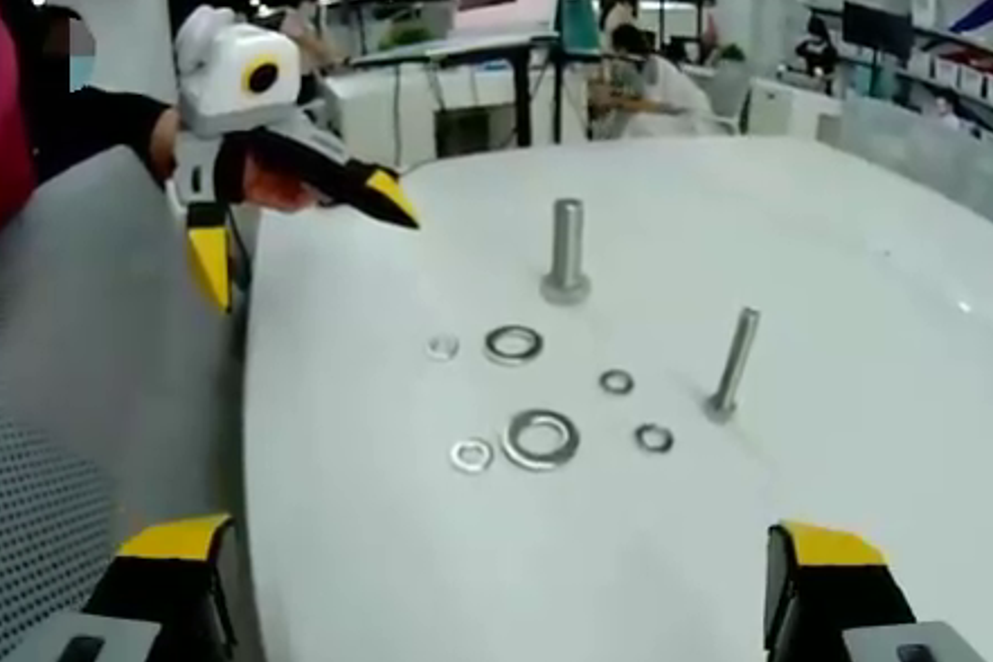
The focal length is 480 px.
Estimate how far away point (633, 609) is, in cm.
14.4
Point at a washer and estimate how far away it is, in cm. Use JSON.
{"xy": [539, 417], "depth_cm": 23.1}
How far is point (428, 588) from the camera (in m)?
0.157
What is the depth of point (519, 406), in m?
0.239
